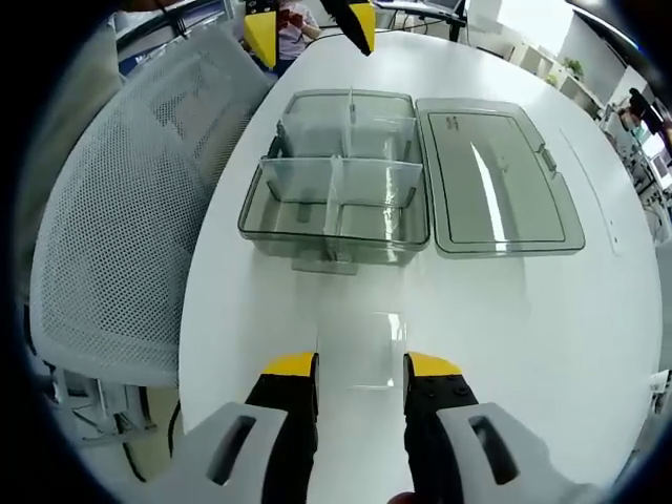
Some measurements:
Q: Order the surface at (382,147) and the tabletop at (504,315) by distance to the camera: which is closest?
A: The tabletop at (504,315) is nearer the lens.
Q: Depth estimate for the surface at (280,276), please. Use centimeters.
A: I'd say 16.1 cm.
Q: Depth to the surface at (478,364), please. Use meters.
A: 0.136 m.
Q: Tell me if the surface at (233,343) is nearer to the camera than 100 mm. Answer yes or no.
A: no
